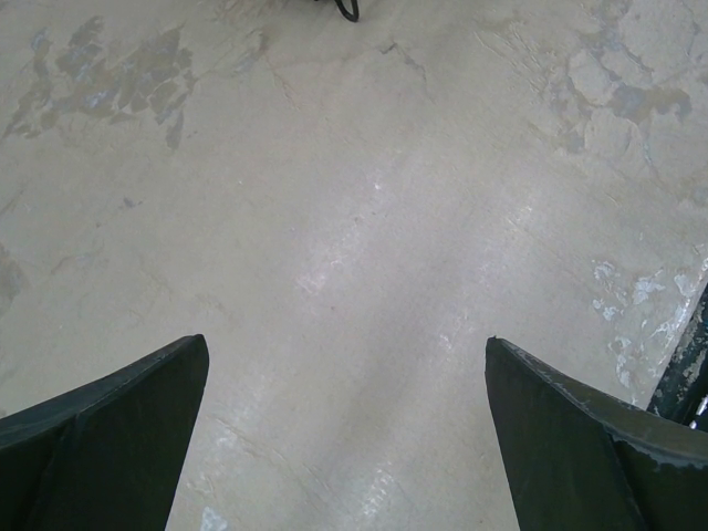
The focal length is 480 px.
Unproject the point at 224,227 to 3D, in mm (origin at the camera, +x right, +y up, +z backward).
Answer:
(-93, 27, -344)

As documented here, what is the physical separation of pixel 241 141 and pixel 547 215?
22.4 cm

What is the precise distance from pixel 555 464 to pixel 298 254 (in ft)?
0.824

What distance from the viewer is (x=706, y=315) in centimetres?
26.2

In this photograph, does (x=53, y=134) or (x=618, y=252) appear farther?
(x=53, y=134)

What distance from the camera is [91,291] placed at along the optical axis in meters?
0.352

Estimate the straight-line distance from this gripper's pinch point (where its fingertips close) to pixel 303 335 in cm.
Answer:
16.5

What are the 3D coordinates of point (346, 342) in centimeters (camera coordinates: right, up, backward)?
(-0.4, -4.9, -30.2)

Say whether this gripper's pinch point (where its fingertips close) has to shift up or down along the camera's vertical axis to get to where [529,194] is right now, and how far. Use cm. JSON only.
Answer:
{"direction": "up", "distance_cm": 7.1}

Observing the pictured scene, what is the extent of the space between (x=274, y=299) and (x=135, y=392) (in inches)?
8.54

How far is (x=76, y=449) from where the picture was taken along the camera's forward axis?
0.083 metres

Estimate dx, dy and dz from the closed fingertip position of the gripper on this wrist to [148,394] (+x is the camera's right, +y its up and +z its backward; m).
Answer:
(-0.044, -0.004, 0.038)

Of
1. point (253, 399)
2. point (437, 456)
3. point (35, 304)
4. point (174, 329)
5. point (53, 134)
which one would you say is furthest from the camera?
point (53, 134)

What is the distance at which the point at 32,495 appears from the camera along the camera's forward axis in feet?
0.237

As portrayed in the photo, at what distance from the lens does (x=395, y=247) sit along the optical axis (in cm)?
31.2

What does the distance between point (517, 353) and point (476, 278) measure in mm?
178

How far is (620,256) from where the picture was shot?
281mm

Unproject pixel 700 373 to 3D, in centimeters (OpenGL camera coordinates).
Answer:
(19.1, -5.9, -25.5)

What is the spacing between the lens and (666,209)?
282 mm

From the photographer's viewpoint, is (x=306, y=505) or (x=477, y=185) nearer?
(x=306, y=505)

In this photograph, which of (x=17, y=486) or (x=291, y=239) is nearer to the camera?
(x=17, y=486)

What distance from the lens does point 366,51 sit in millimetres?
359

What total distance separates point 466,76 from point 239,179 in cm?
17.9

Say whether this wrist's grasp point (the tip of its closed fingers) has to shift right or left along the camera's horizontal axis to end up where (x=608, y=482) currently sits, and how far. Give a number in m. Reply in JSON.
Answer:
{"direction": "right", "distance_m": 0.042}

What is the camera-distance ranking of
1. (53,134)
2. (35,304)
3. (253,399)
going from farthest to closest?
(53,134) > (35,304) > (253,399)

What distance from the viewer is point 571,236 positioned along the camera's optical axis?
0.290m

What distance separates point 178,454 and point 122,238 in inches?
10.80
